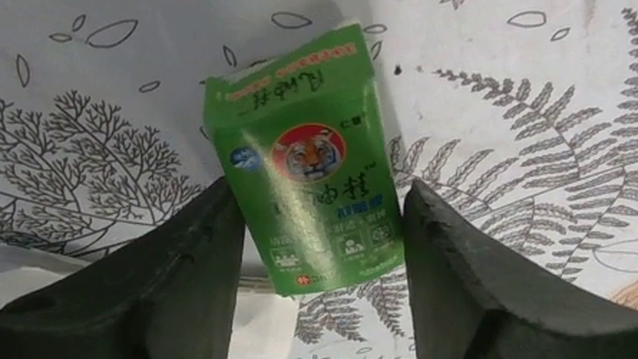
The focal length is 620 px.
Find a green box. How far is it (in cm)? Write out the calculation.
Location: (290, 111)
Edge pixels: (235, 193), (385, 143)
Size in the image = √((385 - 235)² + (193 - 143)²) = 158 px
Real size ≈ 3.2 cm
Depth = focal length × real size / size in the image = 620 × 3.2 / 158 = 12.6 cm
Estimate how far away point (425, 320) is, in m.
0.118
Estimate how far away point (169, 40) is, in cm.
12.7
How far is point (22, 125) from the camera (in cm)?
13.4
